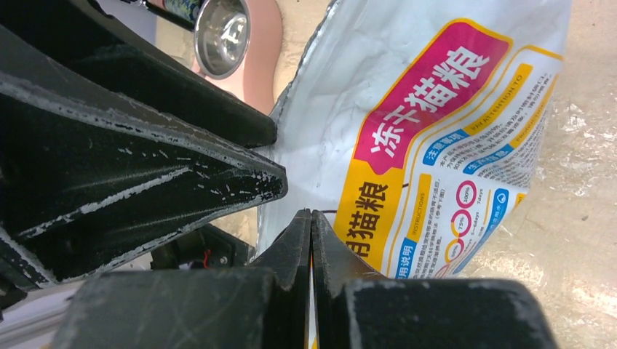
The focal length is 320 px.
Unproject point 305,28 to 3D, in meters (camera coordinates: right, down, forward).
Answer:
(-0.012, -0.216, 0.452)

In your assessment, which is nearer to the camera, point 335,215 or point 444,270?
point 335,215

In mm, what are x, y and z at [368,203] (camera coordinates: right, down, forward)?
(29, 13, 172)

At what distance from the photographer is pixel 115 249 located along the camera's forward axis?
10.5 centimetres

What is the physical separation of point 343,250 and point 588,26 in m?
0.333

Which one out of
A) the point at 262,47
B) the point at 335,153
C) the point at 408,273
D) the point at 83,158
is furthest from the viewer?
the point at 262,47

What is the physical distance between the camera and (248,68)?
465mm

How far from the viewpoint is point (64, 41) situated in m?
0.104

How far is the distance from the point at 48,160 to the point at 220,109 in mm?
62

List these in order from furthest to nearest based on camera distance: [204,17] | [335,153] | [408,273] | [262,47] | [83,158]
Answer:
1. [204,17]
2. [262,47]
3. [408,273]
4. [335,153]
5. [83,158]

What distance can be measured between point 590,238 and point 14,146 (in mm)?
396

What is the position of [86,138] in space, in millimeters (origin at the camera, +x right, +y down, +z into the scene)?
(-63, -11, 86)

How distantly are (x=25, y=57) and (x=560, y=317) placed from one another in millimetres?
419

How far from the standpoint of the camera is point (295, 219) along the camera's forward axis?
0.419ft

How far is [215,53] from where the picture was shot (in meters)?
0.518

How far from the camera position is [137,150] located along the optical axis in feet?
0.303

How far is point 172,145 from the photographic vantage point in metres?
0.095

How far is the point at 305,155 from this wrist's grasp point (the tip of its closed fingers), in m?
0.038

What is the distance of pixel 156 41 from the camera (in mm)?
730

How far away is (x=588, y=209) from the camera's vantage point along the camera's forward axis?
28.6 cm

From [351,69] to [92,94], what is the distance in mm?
102

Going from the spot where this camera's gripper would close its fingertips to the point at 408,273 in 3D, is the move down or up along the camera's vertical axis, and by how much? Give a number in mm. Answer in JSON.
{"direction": "down", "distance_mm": 31}

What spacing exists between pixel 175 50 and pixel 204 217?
0.654m

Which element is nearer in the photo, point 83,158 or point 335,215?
point 83,158

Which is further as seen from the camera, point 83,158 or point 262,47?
point 262,47

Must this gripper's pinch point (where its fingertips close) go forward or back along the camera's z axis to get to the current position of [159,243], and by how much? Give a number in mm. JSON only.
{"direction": "back", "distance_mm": 39}

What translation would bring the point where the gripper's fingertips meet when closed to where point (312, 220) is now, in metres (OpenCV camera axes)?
(0.001, -0.009, -0.019)
